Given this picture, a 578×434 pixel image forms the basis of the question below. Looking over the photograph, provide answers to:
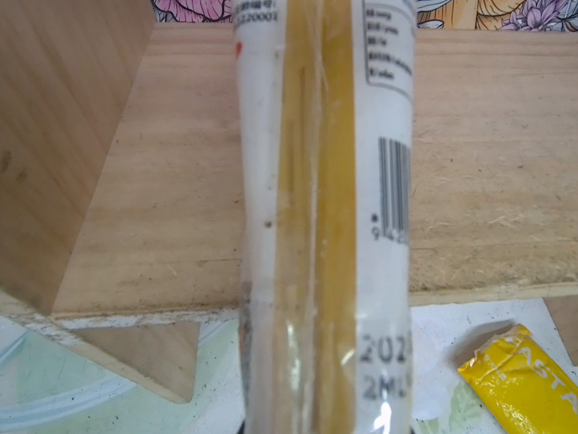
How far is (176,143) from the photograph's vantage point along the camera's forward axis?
182mm

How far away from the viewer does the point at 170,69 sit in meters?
0.216

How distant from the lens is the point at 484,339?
1.085 feet

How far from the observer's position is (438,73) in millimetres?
215

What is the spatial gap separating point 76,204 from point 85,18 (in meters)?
0.080

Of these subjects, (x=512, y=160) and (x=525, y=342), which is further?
(x=525, y=342)

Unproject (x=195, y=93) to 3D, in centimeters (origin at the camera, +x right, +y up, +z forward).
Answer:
(-5.4, 6.9, 20.4)

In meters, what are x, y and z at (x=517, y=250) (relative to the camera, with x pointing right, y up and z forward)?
(0.106, -0.014, 0.145)

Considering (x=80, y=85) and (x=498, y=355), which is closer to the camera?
(x=80, y=85)

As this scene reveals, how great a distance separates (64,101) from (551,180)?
23.4cm

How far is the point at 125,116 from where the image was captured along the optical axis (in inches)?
7.60

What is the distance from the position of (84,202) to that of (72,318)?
1.88 inches

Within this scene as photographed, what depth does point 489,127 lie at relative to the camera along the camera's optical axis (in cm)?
18.7

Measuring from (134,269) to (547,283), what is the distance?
0.575 ft

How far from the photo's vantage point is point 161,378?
24.5cm

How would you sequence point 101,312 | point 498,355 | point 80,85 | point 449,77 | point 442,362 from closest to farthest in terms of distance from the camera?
point 101,312 → point 80,85 → point 449,77 → point 498,355 → point 442,362

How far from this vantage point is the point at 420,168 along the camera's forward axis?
0.171m

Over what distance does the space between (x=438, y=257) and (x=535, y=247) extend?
0.048 metres

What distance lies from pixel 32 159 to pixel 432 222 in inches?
6.38

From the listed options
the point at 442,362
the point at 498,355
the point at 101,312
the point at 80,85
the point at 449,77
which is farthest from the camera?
the point at 442,362

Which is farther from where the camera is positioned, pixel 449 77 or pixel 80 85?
pixel 449 77

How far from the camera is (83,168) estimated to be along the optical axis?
159 mm

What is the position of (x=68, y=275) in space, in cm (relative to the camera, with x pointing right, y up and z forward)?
(-8.6, -2.1, 14.5)
